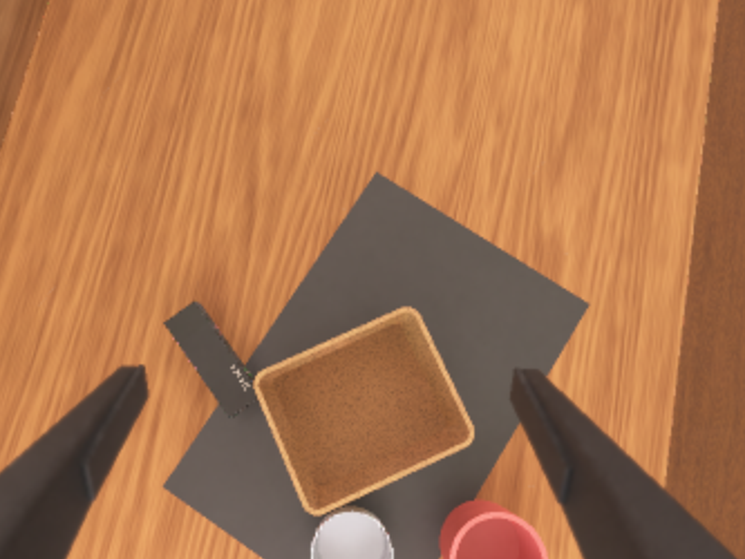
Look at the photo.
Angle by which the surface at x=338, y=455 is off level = 0 deg
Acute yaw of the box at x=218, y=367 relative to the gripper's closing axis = 53 deg
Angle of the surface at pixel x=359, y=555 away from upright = 90 deg
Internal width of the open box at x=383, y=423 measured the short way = 11.5 cm
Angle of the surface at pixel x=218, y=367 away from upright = 90 deg
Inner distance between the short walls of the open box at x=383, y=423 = 14.2 cm
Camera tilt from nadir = 11 deg
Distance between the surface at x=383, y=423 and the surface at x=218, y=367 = 17.1 cm
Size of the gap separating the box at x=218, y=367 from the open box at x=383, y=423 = 0.7 cm
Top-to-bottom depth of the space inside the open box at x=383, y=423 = 10.4 cm
